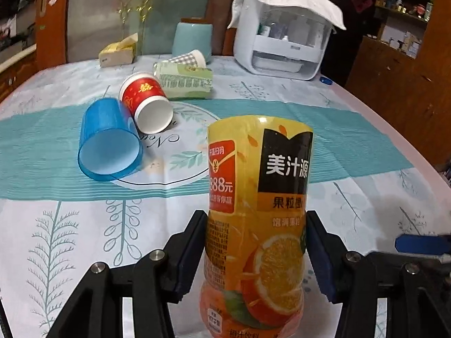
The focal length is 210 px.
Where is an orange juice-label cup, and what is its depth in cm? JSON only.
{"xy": [258, 211], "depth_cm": 8.9}
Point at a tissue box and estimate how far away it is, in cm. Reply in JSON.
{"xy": [118, 50], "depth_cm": 42.8}
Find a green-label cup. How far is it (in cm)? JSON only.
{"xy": [185, 85], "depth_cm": 32.5}
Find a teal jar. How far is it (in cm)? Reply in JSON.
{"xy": [193, 38], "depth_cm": 46.5}
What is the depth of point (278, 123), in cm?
9.0
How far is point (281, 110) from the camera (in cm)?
40.0
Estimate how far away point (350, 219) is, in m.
0.223
